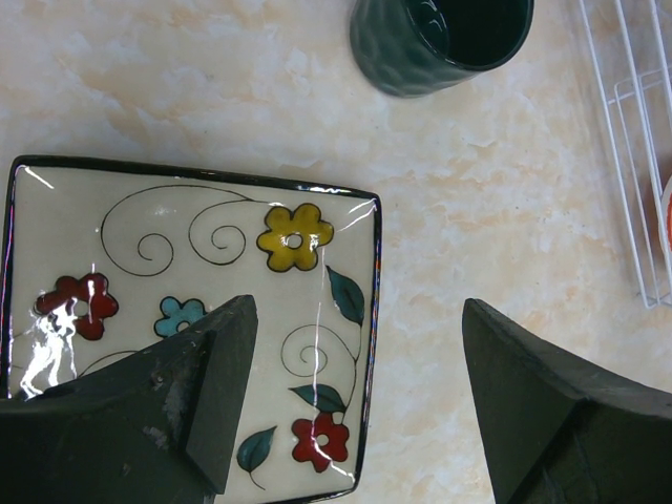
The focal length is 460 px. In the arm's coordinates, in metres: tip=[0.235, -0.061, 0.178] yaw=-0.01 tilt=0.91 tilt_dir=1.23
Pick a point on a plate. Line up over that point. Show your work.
Plate: at (140, 242)
Going straight down, the gripper lands at: (263, 275)
Error right in the image ≈ -0.072 m
Error up in the image ≈ 0.021 m
Image right, in the arm's axes = (cos(yaw), sin(yaw)) = (cos(-0.01), sin(-0.01)) = (1.000, -0.010)
Image up, in the arm's axes = (-sin(yaw), cos(yaw)) = (0.010, 1.000)
Move = error right · image right + error up · image up = -0.072 · (1.000, -0.010) + 0.021 · (0.010, 1.000) = (-0.072, 0.022) m
Target = tip + move = (0.235, -0.061) + (-0.072, 0.022) = (0.163, -0.039) m
Distance to move = √((-0.072)² + 0.022²) = 0.075 m
Already lined up (within 0.02 m)? 0.075 ≥ 0.02, so no
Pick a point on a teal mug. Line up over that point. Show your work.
Teal mug: at (464, 39)
Going straight down, the gripper lands at: (263, 275)
Error right in the image ≈ 0.134 m
Error up in the image ≈ 0.161 m
Image right, in the arm's axes = (cos(yaw), sin(yaw)) = (cos(-0.01), sin(-0.01)) = (1.000, -0.010)
Image up, in the arm's axes = (-sin(yaw), cos(yaw)) = (0.010, 1.000)
Move = error right · image right + error up · image up = 0.134 · (1.000, -0.010) + 0.161 · (0.010, 1.000) = (0.136, 0.160) m
Target = tip + move = (0.235, -0.061) + (0.136, 0.160) = (0.371, 0.099) m
Distance to move = √(0.136² + 0.160²) = 0.210 m
Already lined up (within 0.02 m)? 0.210 ≥ 0.02, so no
